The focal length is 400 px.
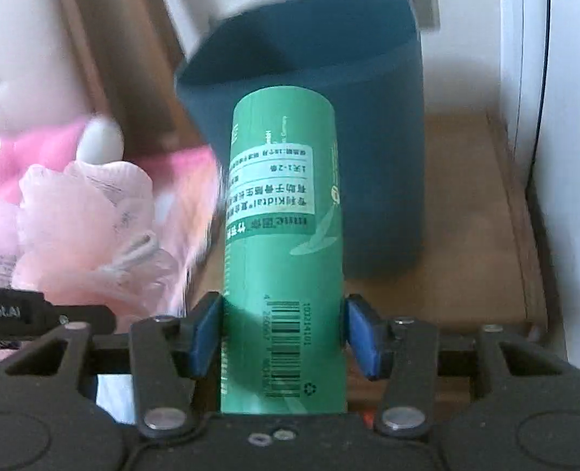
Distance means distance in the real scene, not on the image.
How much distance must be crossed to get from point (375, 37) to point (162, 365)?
0.46 m

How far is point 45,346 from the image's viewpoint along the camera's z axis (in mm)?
79

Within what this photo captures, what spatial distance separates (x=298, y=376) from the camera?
115mm

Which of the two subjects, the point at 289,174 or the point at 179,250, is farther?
the point at 179,250

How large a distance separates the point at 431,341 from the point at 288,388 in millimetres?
47

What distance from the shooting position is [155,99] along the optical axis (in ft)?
2.16

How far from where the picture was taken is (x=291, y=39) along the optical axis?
457 mm

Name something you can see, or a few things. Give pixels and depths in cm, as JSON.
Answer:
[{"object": "dark teal bin", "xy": [380, 146], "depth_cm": 34.7}, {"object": "green tube", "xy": [284, 251], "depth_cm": 12.4}]

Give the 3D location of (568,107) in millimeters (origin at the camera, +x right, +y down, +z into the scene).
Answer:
(349, -153, 401)

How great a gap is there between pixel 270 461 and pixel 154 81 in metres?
0.69

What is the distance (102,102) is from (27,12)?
0.740 feet

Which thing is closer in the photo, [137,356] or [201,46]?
[137,356]

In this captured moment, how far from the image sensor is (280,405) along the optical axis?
112mm

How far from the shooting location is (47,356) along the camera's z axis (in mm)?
78

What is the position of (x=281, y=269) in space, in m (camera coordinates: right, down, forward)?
(-0.003, 0.010, 0.122)

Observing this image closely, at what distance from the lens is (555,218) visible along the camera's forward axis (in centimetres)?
49.5

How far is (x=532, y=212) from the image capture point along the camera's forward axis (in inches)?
24.12

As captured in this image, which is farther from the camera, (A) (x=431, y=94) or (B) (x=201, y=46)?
(A) (x=431, y=94)
